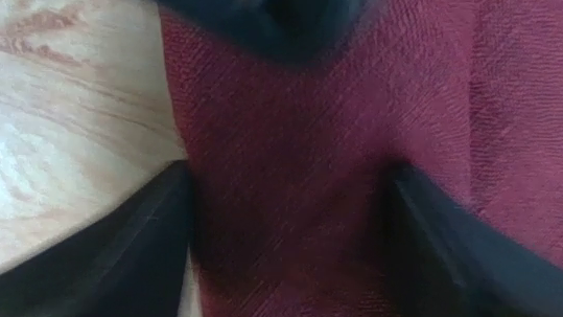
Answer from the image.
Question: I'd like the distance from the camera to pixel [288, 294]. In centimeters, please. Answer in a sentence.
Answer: I'd estimate 14.4 centimetres.

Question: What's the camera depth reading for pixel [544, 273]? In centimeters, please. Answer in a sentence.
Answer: The camera is 8.7 centimetres from pixel [544, 273].

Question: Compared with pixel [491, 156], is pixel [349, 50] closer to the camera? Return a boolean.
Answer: true

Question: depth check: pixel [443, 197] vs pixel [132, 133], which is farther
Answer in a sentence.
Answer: Pixel [132, 133] is further.

